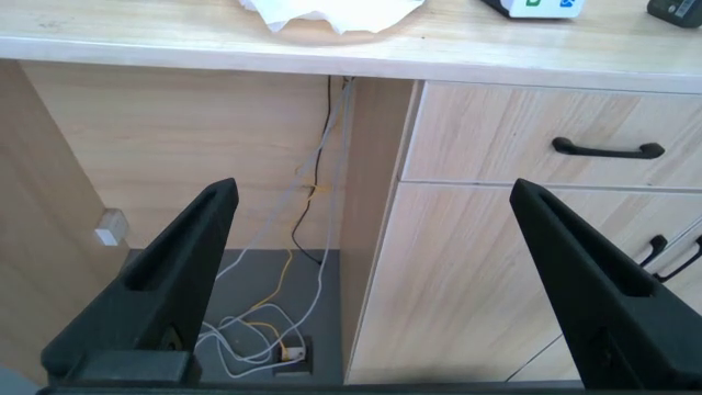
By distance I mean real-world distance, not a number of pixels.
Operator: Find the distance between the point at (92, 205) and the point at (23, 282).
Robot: 27.6 centimeters
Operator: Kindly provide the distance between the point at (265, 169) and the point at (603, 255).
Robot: 95.9 centimeters
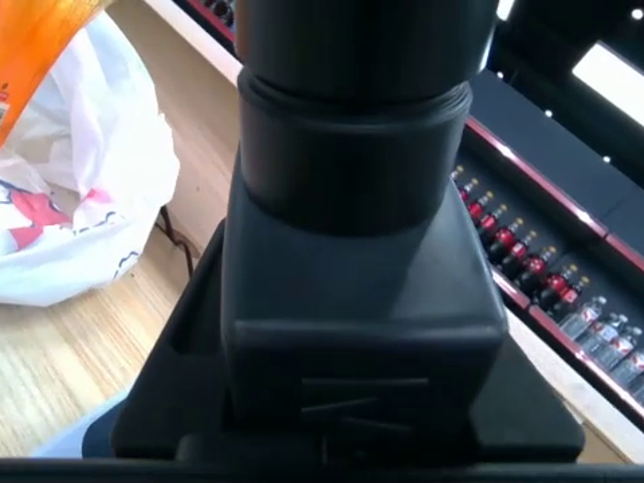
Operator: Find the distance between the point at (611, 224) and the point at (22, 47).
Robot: 208.4 centimeters
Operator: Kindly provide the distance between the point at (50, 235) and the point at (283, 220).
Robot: 18.9 centimeters
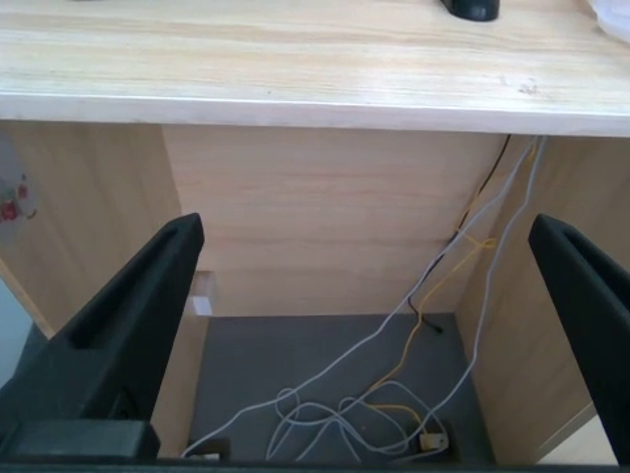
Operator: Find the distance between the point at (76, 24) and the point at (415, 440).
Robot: 102.8 centimeters
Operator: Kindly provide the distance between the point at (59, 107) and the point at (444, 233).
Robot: 86.6 centimeters
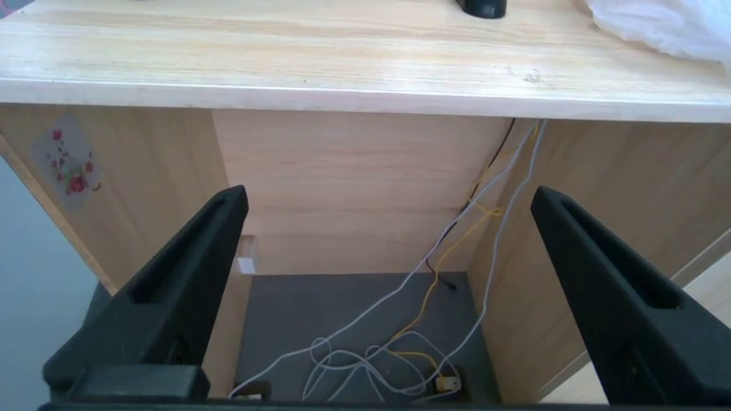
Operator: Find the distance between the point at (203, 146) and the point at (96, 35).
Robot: 41.1 centimeters
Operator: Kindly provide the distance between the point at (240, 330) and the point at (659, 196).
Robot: 101.1 centimeters
